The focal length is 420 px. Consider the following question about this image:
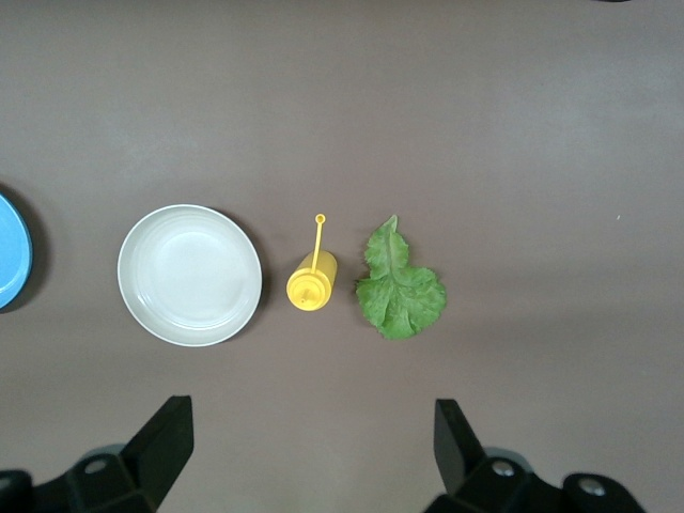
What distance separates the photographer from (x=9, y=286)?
1.895 feet

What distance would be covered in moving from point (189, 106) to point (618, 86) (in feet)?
1.85

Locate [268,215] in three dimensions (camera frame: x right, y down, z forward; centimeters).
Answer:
(-10.5, -5.9, 57.2)

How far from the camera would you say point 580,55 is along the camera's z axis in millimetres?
528

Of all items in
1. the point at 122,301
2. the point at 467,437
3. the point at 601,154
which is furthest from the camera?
the point at 122,301

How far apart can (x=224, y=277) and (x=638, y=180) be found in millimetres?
581

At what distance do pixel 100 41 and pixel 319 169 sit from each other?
33.2cm

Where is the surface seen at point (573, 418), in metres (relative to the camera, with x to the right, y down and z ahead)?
(0.340, 0.239, 0.610)

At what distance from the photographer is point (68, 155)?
0.56 metres

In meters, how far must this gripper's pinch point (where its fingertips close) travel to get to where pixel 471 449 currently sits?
0.07

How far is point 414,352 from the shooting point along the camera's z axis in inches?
23.62

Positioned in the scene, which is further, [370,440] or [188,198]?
[370,440]

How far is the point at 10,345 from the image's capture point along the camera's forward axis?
24.16 inches

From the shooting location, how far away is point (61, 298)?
1.968 feet

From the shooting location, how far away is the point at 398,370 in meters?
0.60

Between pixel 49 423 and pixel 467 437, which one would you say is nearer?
pixel 467 437

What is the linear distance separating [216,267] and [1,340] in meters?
0.35

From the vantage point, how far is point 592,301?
58.0cm

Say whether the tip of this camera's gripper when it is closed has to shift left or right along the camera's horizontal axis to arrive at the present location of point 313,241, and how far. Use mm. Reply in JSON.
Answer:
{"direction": "left", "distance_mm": 32}

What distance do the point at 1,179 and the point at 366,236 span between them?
0.52 meters

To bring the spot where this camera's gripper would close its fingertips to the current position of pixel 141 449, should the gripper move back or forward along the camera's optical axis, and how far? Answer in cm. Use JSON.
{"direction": "back", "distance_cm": 4.9}

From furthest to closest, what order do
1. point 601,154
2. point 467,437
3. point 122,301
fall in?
point 122,301, point 601,154, point 467,437

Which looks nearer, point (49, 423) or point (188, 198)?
point (188, 198)

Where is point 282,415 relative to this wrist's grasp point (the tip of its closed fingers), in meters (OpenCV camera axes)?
(-0.083, 0.177, 0.457)

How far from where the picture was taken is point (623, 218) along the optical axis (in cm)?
56.0

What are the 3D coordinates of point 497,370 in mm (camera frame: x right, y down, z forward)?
(223, 164, 601)

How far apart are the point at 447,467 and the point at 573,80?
568 millimetres
